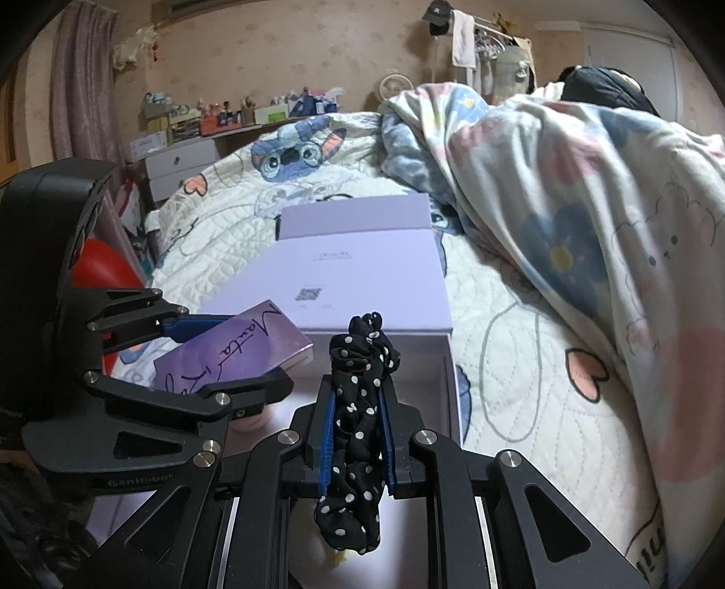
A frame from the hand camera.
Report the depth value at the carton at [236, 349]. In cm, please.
Approximately 14.5 centimetres.
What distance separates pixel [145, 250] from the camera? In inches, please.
Its depth is about 47.9 inches.
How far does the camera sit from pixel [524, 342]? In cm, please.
Around 21.9 centimetres.
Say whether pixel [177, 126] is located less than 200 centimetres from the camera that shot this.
yes
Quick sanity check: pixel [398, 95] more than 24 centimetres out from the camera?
yes
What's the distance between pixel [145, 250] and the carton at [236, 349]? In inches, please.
That's roughly 62.7 inches.
